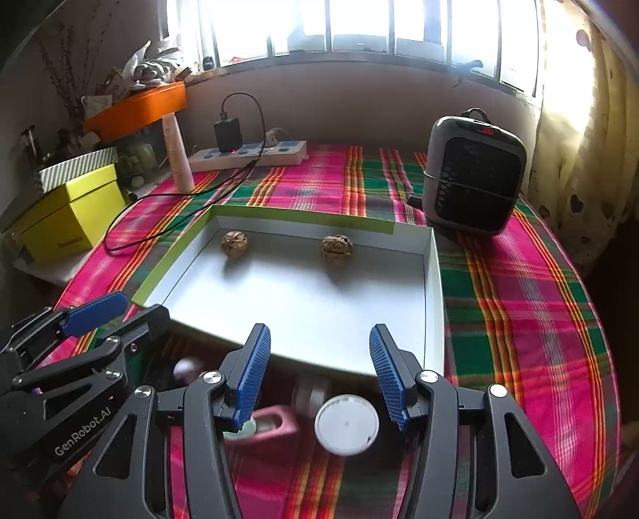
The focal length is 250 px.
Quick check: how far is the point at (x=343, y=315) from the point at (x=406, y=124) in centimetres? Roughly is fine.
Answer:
49 centimeters.
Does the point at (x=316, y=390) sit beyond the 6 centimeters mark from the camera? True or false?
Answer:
True.
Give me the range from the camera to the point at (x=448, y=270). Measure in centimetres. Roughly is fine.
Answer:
22 centimeters.
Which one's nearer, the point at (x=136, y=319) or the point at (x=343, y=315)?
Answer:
The point at (x=136, y=319).
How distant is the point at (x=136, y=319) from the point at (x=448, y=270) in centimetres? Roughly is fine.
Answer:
26 centimeters.
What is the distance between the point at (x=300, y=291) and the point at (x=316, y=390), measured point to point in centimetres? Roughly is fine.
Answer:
10 centimeters.
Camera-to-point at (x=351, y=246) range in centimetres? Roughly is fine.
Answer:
21 centimeters.
